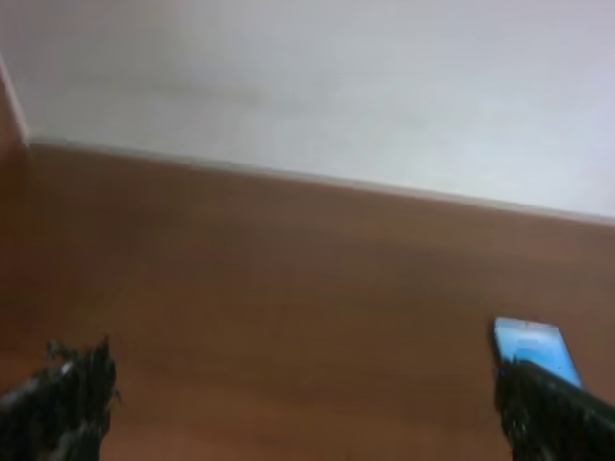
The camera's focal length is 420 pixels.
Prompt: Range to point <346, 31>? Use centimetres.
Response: About 58.5 cm

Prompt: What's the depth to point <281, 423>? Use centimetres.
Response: About 36.1 cm

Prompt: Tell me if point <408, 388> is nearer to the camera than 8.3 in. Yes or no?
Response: No

